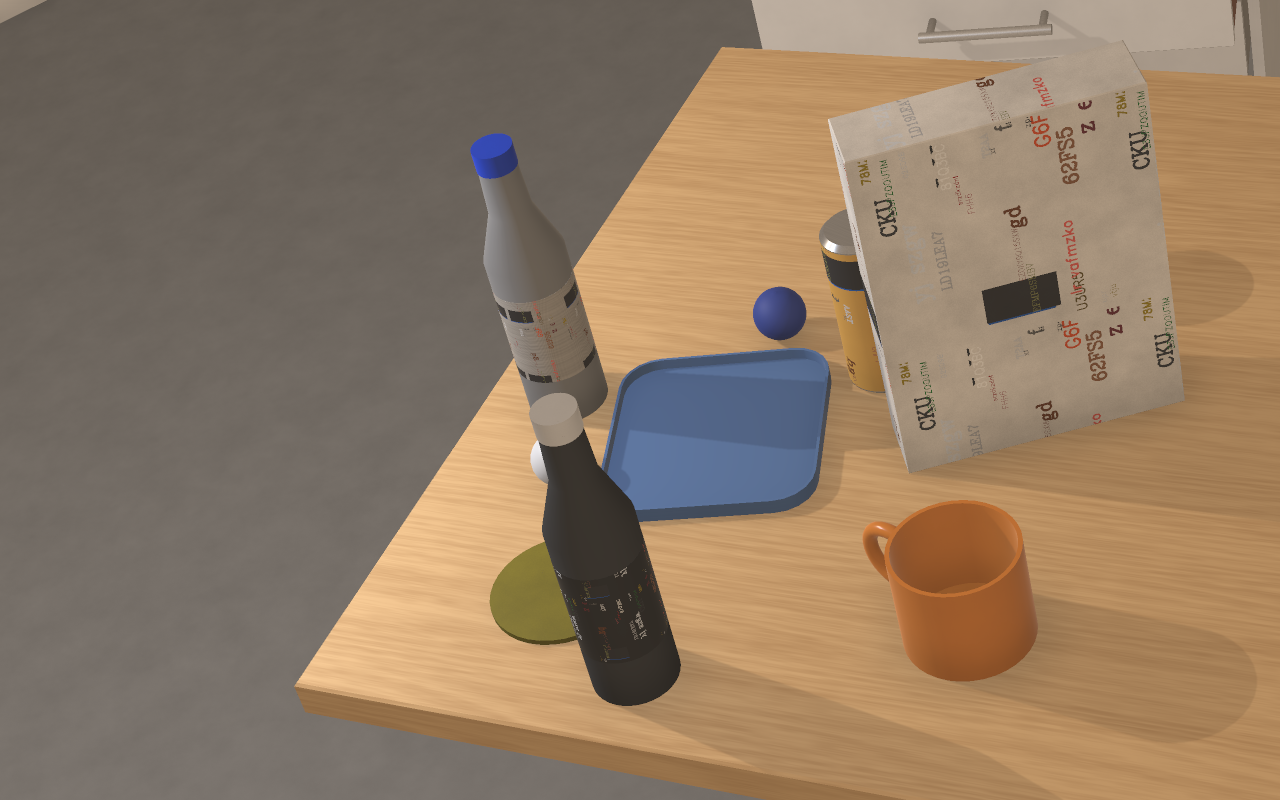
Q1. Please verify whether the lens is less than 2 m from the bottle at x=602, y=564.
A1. yes

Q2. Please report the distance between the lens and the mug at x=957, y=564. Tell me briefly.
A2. Depth: 1.73 m.

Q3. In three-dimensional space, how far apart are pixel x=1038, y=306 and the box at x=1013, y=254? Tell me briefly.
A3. It's about 0.05 m.

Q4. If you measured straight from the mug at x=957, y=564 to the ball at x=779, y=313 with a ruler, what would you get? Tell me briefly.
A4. Best guess: 0.30 m.

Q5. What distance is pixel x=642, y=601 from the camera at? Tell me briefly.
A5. 1.68 m or so.

